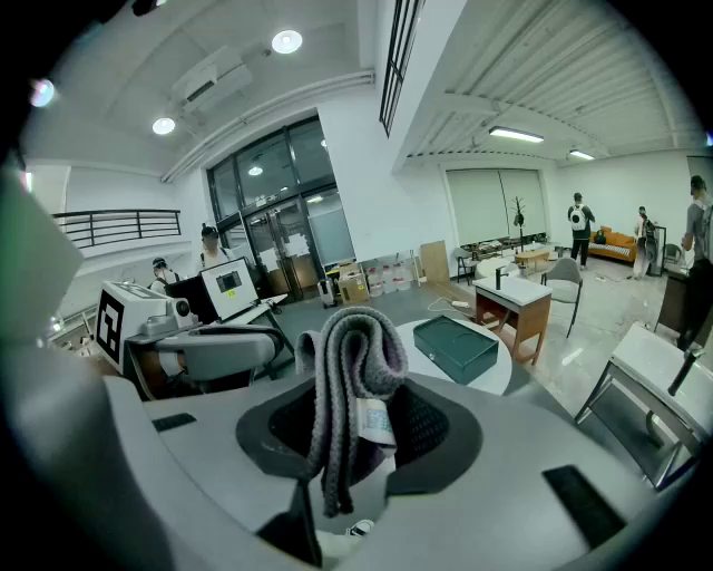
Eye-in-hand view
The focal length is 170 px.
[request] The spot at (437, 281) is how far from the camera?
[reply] 3.43 meters
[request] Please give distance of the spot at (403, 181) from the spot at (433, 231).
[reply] 1.27 meters
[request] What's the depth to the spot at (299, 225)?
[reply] 3.74 meters
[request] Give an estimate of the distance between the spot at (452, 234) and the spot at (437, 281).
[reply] 1.15 meters
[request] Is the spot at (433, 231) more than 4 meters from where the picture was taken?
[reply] no
